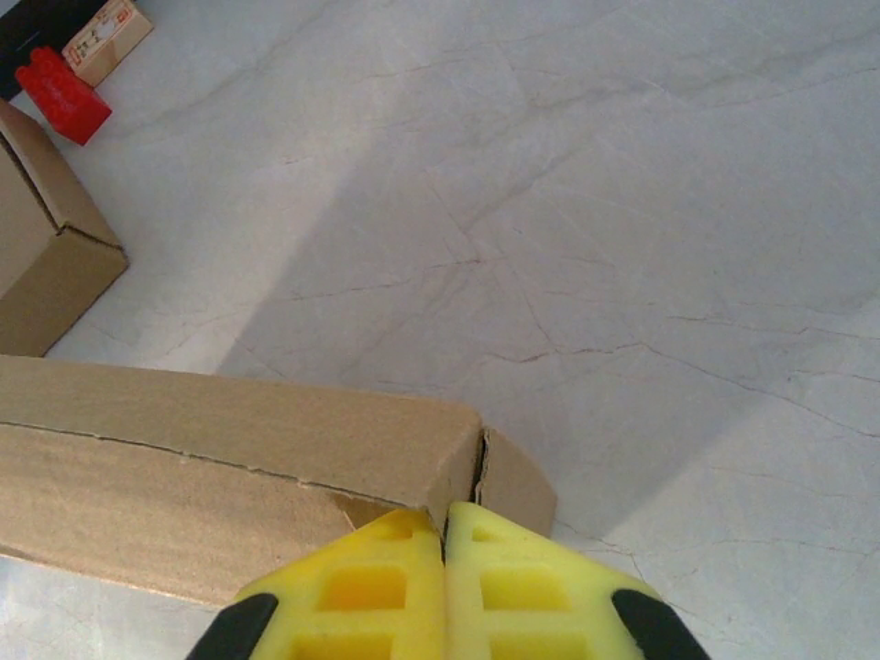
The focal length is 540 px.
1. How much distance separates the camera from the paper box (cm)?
9.3 cm.
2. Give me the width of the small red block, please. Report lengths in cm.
3.3 cm.
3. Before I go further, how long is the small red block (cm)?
6.1 cm.
